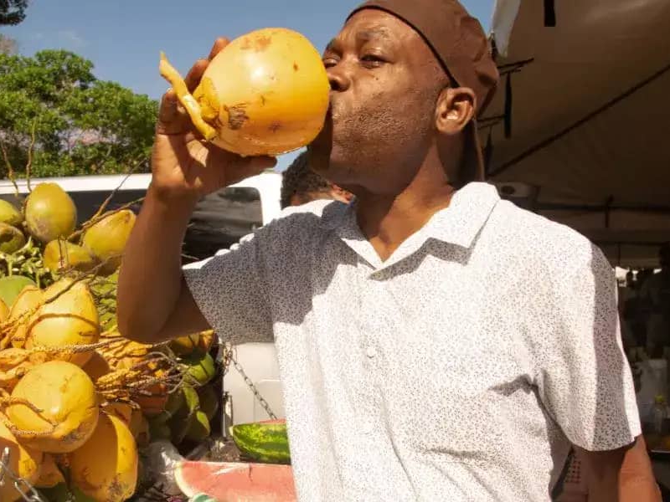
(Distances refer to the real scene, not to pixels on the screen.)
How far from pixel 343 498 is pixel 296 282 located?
0.44 m

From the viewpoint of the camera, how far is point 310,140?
4.31 feet

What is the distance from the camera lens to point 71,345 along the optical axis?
2192mm

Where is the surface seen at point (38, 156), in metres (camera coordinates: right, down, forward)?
(-6.10, -1.94, 15.00)

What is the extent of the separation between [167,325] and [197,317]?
0.24ft

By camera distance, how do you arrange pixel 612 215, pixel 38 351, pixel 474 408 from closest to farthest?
pixel 474 408
pixel 38 351
pixel 612 215

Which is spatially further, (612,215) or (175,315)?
(612,215)

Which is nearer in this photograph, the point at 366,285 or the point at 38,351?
the point at 366,285

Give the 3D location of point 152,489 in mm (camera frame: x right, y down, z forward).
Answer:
(-729, 955, 2956)

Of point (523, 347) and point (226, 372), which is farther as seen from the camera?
point (226, 372)

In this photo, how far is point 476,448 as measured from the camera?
126 cm

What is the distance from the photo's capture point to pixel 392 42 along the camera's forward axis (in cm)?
134

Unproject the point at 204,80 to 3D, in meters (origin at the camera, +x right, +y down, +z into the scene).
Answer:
(-0.22, -0.29, 1.27)

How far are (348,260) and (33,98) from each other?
1591 cm

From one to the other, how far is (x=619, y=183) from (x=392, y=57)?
6.42 meters

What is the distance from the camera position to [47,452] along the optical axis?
2122 mm

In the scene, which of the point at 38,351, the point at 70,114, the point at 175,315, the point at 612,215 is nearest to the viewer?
the point at 175,315

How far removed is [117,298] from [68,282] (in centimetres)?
97

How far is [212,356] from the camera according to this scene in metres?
3.94

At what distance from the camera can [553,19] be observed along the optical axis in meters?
3.26

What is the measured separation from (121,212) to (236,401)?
1413 mm

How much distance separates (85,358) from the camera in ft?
7.58

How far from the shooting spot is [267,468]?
3.06 metres
